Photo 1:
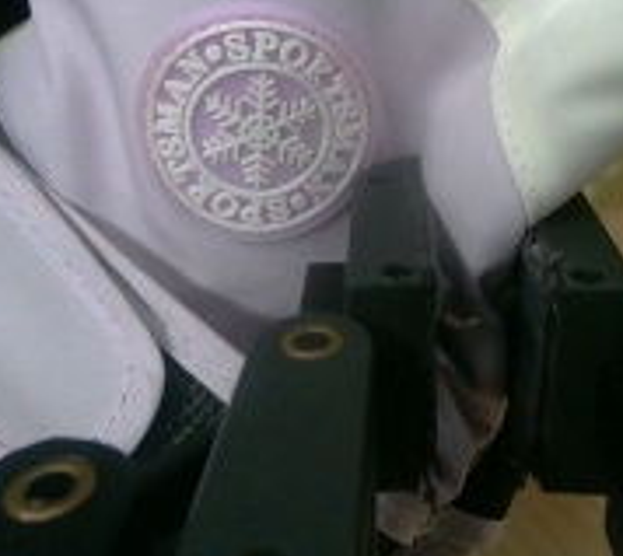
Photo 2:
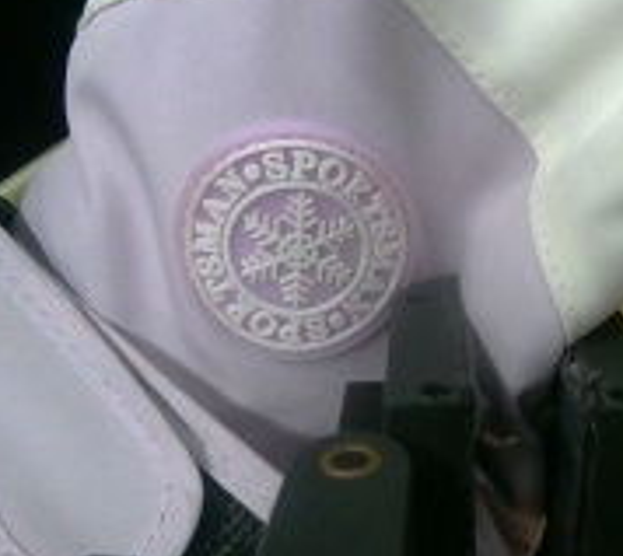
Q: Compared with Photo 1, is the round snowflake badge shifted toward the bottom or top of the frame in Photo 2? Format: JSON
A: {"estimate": "bottom"}
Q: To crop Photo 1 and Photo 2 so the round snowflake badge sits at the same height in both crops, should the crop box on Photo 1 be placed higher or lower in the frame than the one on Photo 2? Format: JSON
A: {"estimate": "higher"}
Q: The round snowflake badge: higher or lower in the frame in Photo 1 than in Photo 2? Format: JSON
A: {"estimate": "higher"}
